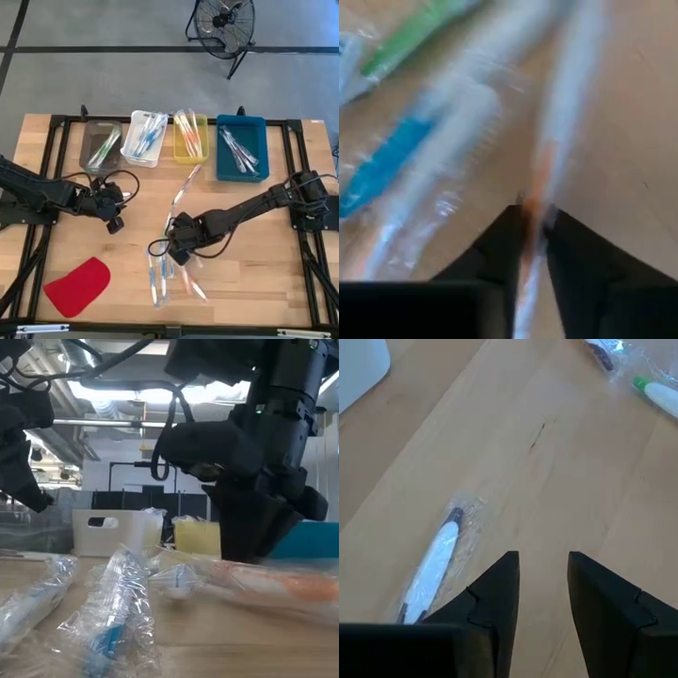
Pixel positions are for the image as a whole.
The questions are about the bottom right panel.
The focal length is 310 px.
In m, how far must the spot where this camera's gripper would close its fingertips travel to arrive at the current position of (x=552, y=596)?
0.066

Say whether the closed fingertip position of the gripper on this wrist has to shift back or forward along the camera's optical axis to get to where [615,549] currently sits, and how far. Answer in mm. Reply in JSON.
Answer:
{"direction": "forward", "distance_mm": 67}

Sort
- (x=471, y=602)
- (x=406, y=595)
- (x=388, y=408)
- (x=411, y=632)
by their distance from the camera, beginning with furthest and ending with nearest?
(x=388, y=408)
(x=406, y=595)
(x=471, y=602)
(x=411, y=632)

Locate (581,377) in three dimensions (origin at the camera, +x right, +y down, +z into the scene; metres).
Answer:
(0.053, -0.095, 0.220)

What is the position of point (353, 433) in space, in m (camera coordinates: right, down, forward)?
(-0.104, -0.050, 0.207)

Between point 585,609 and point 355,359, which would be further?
point 355,359

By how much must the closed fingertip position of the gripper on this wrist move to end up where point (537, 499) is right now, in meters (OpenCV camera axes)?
(0.006, -0.026, 0.079)

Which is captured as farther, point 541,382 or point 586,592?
point 541,382

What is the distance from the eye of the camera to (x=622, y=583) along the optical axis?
7.9 cm

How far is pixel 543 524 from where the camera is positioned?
0.597 feet

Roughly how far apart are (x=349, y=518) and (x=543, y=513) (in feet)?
0.387

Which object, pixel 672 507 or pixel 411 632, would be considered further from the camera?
pixel 672 507

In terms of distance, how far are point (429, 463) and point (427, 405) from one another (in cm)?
4.7

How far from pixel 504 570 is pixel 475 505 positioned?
104 millimetres

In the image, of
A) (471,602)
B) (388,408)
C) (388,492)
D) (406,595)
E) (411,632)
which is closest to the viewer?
(411,632)

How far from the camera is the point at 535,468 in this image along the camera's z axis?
0.195 m

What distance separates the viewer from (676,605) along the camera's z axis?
0.164 meters

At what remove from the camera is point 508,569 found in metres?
0.088

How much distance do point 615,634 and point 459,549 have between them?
123mm

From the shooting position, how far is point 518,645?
0.159 metres

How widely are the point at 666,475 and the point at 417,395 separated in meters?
0.177

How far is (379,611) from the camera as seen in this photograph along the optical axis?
0.544 ft

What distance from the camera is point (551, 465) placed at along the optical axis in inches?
7.71

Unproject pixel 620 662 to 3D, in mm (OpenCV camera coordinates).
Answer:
(24, 33, 64)

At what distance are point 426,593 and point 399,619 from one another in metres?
0.019

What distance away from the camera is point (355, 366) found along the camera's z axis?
0.196 metres

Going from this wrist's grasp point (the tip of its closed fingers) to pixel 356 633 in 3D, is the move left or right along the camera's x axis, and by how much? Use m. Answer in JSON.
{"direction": "left", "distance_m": 0.030}
